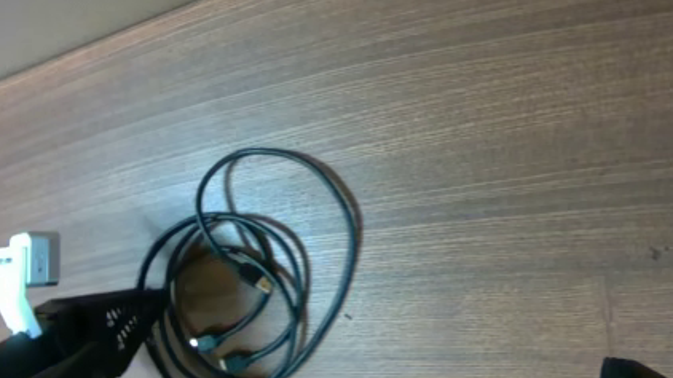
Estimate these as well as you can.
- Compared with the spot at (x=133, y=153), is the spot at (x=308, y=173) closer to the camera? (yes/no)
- Yes.
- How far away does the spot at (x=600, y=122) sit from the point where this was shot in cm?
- 33.2 cm.
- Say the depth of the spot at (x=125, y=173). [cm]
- 51.8 cm.
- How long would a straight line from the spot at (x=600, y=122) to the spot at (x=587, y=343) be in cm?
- 14.6 cm.
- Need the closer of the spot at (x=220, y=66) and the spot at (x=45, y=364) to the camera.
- The spot at (x=45, y=364).
